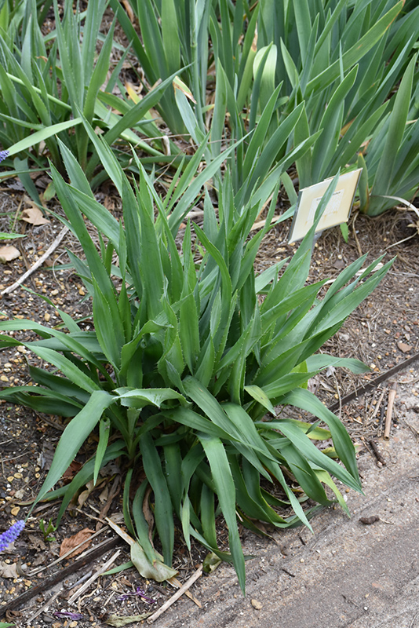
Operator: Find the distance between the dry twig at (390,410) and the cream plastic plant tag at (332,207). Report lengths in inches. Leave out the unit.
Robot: 11.4
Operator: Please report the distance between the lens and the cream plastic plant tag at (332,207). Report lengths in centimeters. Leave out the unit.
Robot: 113.4
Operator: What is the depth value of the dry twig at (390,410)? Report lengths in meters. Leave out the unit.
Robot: 1.107
